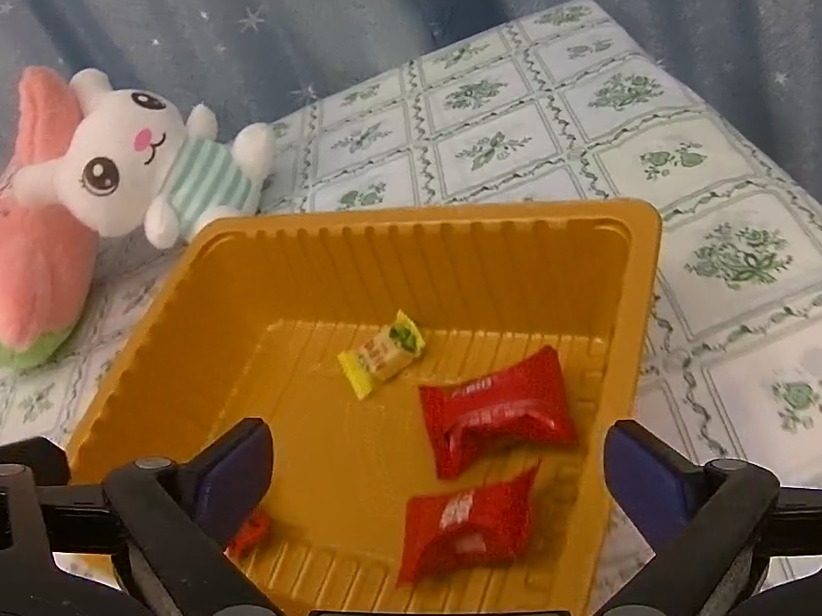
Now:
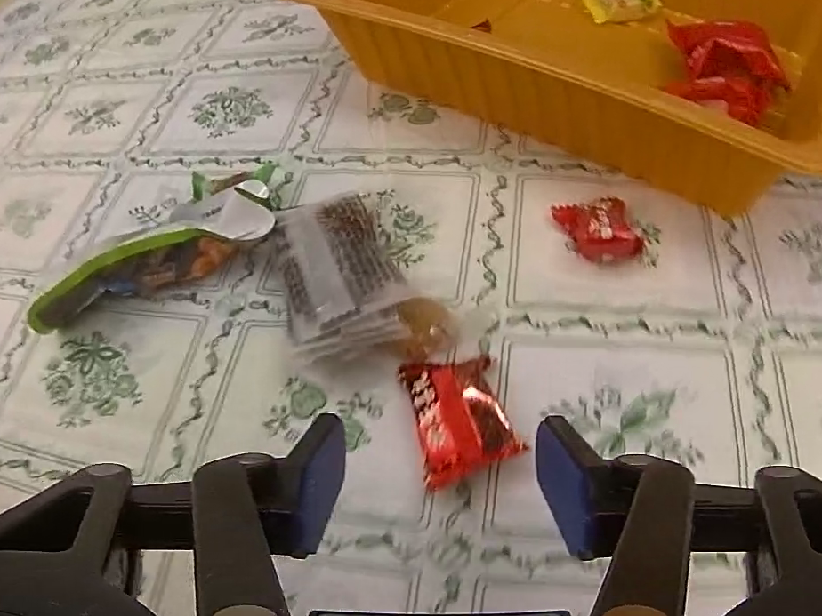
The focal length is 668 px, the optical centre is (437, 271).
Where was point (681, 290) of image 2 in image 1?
out of view
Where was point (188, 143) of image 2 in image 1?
out of view
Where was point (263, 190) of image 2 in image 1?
out of view
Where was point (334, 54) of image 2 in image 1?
hidden
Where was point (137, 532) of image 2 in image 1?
on the gripper
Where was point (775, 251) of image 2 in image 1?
out of view
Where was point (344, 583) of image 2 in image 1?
out of view
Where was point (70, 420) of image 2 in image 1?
out of view
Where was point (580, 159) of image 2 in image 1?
out of view
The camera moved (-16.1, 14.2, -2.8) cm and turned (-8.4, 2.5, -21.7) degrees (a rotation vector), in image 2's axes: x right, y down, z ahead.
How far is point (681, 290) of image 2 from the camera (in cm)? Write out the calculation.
Same point in image 1: out of view, so can't triangulate
Depth: about 24.8 cm
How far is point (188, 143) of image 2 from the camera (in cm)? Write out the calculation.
Same point in image 1: out of view, so can't triangulate
Depth: about 34.0 cm
